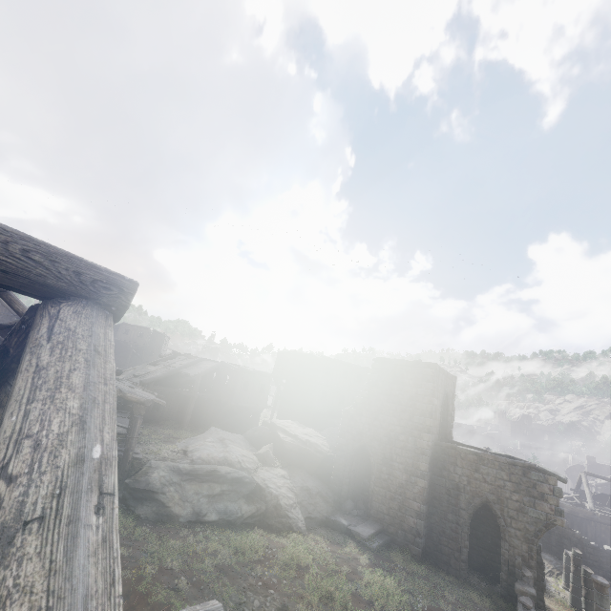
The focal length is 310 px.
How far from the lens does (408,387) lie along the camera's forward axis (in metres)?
19.5

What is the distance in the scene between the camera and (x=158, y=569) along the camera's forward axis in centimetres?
930

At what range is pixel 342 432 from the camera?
21.0m

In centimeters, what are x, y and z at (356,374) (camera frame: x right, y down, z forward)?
(603, 818, 3609)

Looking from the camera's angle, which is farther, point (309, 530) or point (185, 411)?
point (185, 411)

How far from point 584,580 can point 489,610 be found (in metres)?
6.72

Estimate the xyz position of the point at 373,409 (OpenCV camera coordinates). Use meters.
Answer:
(4.54, 6.89, 20.33)

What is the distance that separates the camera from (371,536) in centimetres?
1655

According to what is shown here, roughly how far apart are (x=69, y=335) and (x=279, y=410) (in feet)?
126

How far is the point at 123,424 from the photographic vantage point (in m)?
20.2

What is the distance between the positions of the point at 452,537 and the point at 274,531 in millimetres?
9840

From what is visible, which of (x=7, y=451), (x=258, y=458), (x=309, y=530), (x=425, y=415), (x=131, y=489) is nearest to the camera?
(x=7, y=451)

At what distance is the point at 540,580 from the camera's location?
53.9 feet

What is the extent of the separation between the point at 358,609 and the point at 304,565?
243 centimetres

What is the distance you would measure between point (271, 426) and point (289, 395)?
12.5 metres

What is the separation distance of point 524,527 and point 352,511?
29.1 ft

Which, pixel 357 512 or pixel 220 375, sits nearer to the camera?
pixel 357 512

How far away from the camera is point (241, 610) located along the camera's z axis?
9047mm

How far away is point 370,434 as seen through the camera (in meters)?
19.9

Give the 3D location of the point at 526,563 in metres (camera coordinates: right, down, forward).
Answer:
(10.65, 12.45, 14.73)

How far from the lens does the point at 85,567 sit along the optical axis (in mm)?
1022

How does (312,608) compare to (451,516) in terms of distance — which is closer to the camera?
(312,608)

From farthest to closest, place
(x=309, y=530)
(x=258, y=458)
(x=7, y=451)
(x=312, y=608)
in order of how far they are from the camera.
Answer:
(x=258, y=458)
(x=309, y=530)
(x=312, y=608)
(x=7, y=451)
